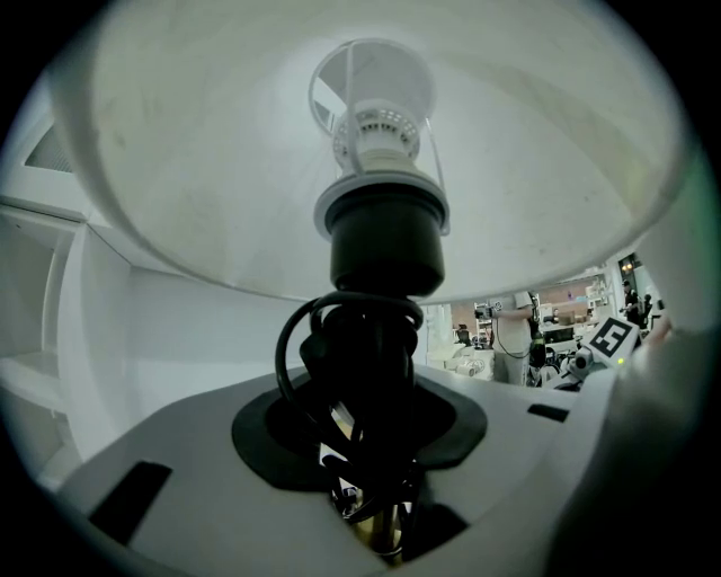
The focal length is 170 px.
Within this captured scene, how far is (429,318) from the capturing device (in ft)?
4.294

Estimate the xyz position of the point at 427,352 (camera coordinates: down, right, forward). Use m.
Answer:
(0.518, 0.528, 1.237)

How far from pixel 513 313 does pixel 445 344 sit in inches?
26.11

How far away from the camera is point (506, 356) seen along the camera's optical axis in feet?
3.971

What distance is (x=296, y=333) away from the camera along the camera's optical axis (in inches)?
20.49

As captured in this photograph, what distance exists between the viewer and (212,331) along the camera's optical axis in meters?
0.346

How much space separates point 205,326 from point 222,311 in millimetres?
58

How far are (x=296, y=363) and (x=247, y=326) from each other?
19.3 cm

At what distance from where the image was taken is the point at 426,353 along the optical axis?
1.220 meters

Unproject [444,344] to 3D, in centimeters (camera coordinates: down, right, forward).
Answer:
(52.3, 75.9, 140.0)

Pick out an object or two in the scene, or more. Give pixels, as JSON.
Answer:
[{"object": "black cord", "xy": [282, 353]}]

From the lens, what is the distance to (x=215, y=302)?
1.193ft

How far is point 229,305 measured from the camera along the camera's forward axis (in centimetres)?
38.8

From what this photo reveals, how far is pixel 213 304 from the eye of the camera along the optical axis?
1.179 feet
